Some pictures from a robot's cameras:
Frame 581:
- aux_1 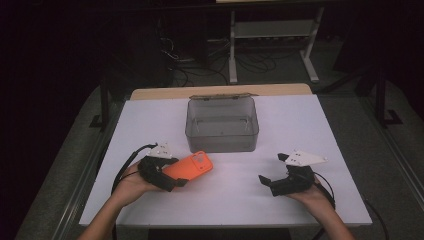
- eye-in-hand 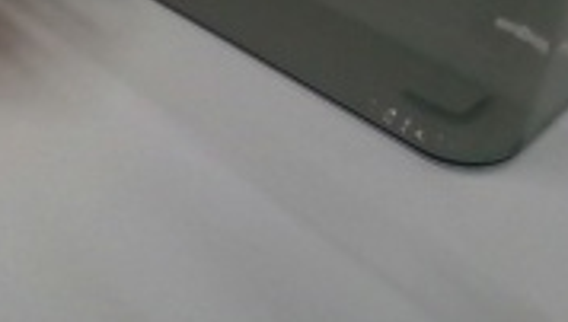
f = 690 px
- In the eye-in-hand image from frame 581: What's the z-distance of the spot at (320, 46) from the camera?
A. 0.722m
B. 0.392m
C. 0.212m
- C
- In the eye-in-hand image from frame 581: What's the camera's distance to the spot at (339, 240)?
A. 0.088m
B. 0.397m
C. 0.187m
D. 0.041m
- C
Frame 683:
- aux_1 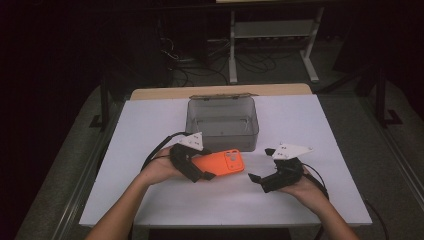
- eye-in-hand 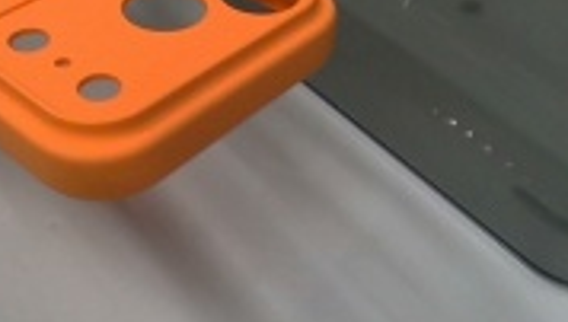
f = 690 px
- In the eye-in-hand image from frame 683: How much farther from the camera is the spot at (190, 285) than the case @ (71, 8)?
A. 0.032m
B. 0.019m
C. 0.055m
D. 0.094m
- C
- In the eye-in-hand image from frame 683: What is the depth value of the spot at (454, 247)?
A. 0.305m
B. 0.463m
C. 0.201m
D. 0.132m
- C
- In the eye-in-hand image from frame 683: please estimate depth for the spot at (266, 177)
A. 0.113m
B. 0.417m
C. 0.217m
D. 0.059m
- C
